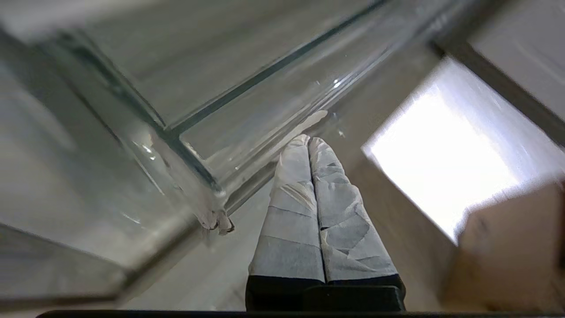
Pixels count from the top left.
Question: Are the camera and pixel [409, 170] separated by more than 0.8 m? Return JSON.
Answer: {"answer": true}

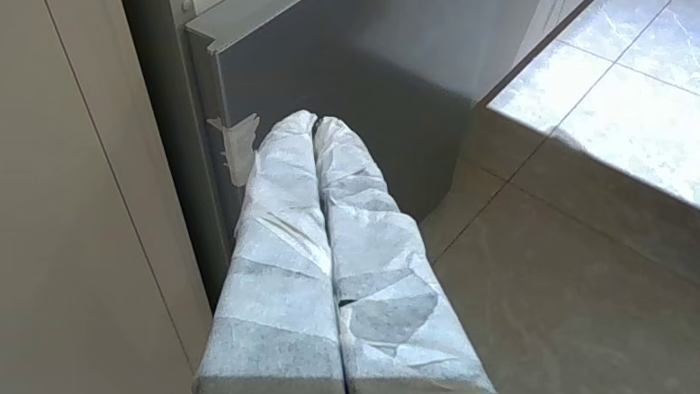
Question: Are the camera and pixel [82, 174] separated by more than 1 m? Return JSON.
Answer: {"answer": false}

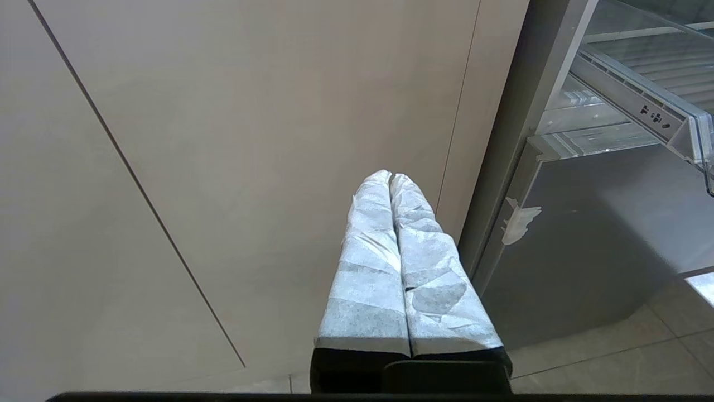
Question: Are the camera and pixel [482, 222] separated by more than 0.4 m? Return JSON.
Answer: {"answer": true}

